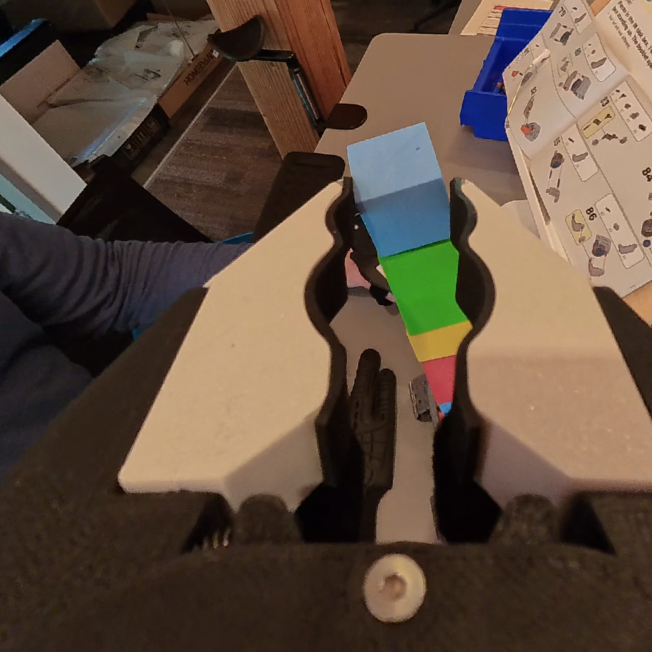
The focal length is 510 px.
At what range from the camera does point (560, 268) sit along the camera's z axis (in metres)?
0.09

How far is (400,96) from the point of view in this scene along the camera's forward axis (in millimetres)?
841

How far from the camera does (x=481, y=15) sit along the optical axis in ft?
4.51

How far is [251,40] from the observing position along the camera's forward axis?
2.959ft

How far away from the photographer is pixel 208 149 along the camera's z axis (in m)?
2.57

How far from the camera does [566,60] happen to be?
460 mm

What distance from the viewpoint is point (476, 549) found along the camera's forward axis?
5.6 centimetres

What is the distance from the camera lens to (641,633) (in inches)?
1.92

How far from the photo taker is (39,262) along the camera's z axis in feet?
1.97
